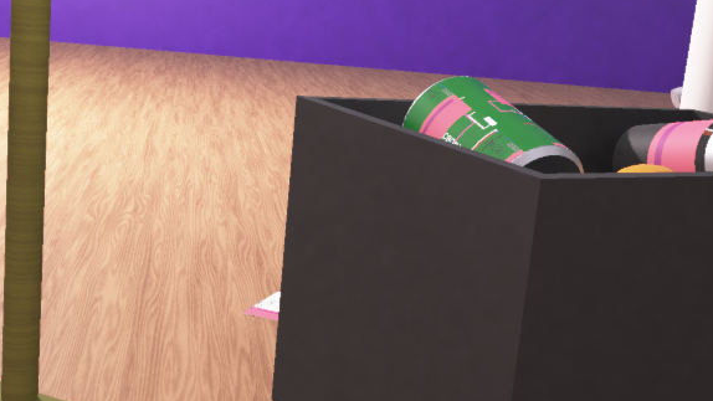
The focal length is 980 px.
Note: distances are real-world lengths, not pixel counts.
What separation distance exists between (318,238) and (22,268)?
18.5 centimetres

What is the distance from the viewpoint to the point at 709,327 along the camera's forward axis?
520 mm

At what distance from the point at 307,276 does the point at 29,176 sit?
0.609 ft

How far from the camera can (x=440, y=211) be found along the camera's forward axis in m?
0.511

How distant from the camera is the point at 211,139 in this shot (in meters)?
1.755

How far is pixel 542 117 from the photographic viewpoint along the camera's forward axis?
75.3 cm

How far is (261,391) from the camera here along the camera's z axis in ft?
2.363

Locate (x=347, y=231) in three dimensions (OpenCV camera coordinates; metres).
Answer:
(-0.006, 0.019, 0.602)

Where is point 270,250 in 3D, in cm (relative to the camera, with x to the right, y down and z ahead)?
(-9.5, 5.5, 108.9)

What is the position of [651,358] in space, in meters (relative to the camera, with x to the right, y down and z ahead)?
(0.152, 0.081, 0.503)

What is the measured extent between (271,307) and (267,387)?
0.178m

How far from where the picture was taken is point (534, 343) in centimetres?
46.1

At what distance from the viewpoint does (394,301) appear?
55.4cm

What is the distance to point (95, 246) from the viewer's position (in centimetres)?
104.1

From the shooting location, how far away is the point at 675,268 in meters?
0.496
